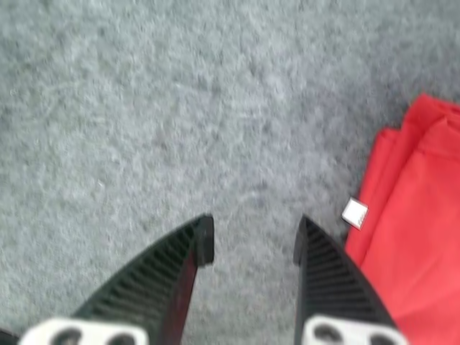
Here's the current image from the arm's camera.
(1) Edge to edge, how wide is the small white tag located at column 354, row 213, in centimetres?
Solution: roughly 1.4 centimetres
